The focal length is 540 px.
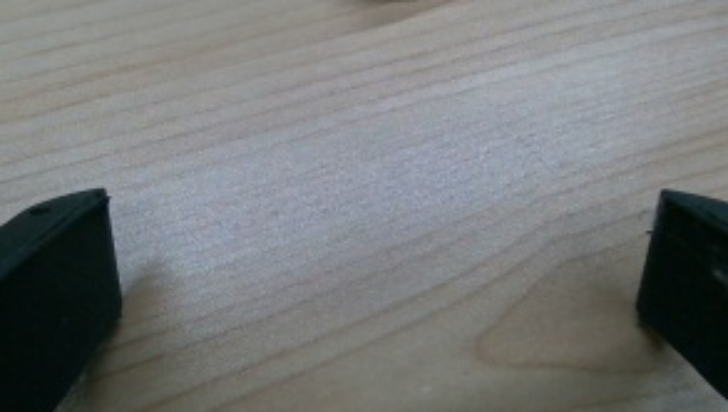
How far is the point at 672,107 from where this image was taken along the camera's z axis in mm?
123

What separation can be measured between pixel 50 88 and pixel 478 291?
10.0 cm

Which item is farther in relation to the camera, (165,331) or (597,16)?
(597,16)

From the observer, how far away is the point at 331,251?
104 mm

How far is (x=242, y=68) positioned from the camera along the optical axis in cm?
11.9

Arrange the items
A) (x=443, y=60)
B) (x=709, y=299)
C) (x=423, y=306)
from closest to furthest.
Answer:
1. (x=709, y=299)
2. (x=423, y=306)
3. (x=443, y=60)

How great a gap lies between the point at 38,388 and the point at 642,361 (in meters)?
0.097

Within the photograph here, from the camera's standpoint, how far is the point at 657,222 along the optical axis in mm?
85

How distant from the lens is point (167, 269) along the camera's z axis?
0.100 m

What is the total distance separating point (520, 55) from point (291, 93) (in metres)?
0.053

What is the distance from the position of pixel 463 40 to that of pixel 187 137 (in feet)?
0.219

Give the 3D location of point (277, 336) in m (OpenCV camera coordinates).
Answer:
(-0.016, 0.023, 0.097)

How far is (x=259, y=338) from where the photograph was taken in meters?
0.096

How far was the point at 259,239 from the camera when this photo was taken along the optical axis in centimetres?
10.4

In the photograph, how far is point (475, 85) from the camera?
121mm

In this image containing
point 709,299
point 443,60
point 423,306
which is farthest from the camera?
point 443,60

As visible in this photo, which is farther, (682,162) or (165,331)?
(682,162)

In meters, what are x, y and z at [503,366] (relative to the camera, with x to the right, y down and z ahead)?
(0.024, 0.028, 0.098)

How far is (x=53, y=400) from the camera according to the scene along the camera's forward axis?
0.069m

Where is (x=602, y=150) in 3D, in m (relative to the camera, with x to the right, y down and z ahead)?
(0.050, -0.012, 0.117)

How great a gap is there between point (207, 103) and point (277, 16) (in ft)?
0.094
